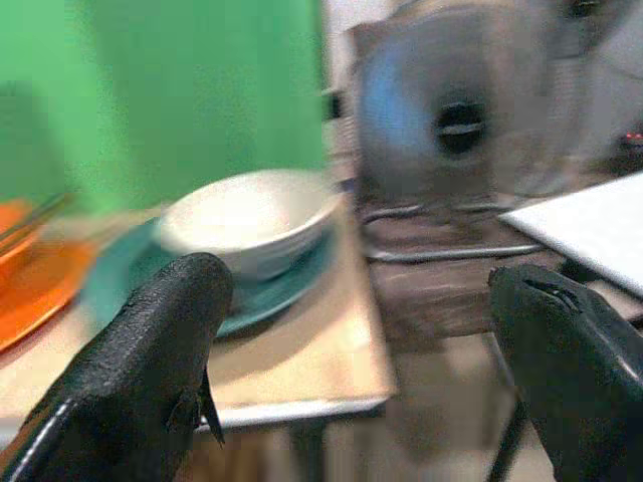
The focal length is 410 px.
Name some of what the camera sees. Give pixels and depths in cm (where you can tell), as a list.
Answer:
- white bowl (251, 221)
- teal plate (291, 286): 33.1 cm

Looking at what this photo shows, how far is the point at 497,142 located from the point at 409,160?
0.19m

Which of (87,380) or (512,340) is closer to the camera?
(87,380)

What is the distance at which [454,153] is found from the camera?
87.1 centimetres

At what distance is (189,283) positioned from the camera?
0.264ft

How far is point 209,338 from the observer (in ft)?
0.28

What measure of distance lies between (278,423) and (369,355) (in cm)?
7.8

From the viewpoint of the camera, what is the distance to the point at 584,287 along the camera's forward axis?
7.7 centimetres

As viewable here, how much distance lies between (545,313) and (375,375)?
221mm

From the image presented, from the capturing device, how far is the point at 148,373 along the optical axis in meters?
0.06

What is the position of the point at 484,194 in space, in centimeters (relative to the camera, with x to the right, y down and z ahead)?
(35.5, -10.2, 90.9)

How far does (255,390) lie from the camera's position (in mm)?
283

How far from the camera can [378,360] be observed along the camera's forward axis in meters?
0.29

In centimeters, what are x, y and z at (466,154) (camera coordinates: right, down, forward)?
(30.2, -18.4, 87.3)

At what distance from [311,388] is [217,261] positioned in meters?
0.21

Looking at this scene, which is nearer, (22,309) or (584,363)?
(584,363)

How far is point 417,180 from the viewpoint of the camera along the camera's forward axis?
889 millimetres

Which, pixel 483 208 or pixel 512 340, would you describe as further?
pixel 483 208
